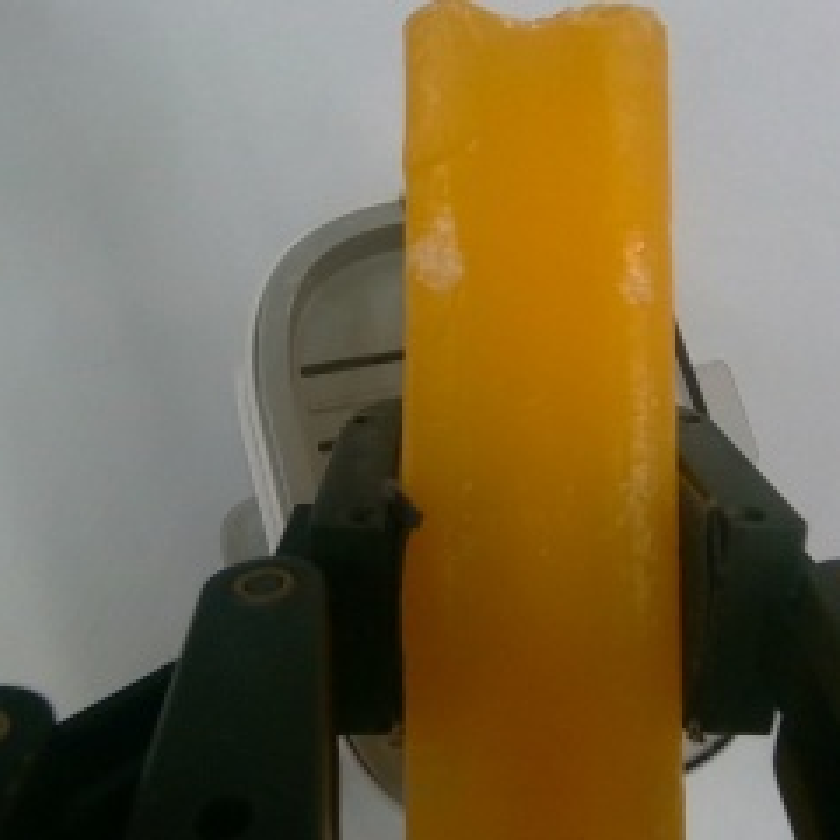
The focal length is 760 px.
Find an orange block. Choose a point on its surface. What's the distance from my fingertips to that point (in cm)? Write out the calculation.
Where the fingertips would meet: pixel (517, 463), depth ≈ 11.2 cm
Orange block: pixel (537, 428), depth ≈ 8.2 cm
Ahead = object depth - fingertip depth = 8.2 - 11.2 = -3.0 cm
Right of the fingertips ≈ 0.0 cm
Down from the fingertips ≈ -0.6 cm
Straight-line distance = sqrt(ahead^2 + right^2 + down^2) = sqrt((-3.0)^2 + 0.0^2 + (-0.6)^2) = 3.1 cm
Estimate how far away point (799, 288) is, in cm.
21.1
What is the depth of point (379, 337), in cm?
15.6
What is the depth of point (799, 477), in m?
0.20
